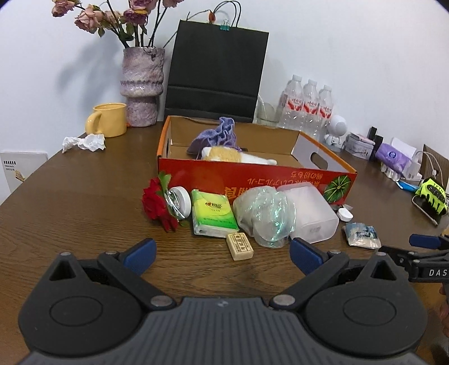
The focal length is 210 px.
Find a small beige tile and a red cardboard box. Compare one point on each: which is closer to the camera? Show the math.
Small beige tile: pixel (240, 246), depth ≈ 22.0 cm
Red cardboard box: pixel (252, 174), depth ≈ 27.6 cm
Compare the depths: 22.0 < 27.6
Closer: small beige tile
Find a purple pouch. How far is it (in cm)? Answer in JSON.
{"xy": [222, 136], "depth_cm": 33.1}
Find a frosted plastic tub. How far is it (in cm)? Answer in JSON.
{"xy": [311, 213], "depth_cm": 24.2}
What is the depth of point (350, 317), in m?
0.044
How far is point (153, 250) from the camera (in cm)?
12.9
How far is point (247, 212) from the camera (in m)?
0.227
